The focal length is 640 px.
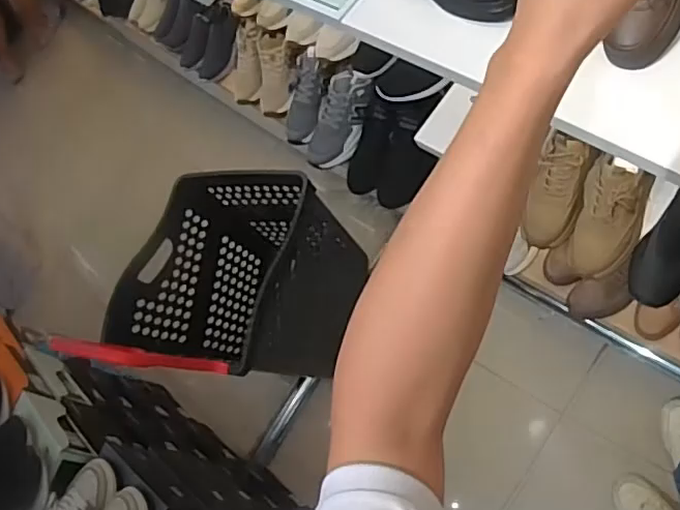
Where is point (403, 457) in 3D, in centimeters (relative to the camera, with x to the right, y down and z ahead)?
(2.9, 10.7, 32.8)

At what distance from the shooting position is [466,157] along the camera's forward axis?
0.311 m

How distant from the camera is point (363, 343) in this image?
0.342 m

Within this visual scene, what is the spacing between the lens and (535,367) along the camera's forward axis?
1.554m

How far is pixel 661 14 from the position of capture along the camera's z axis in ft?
2.143

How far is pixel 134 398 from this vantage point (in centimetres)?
161.1

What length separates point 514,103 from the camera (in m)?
0.295

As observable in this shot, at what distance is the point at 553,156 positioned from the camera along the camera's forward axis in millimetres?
1002

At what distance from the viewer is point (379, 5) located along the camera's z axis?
0.921 metres

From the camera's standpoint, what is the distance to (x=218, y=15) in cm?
174.4
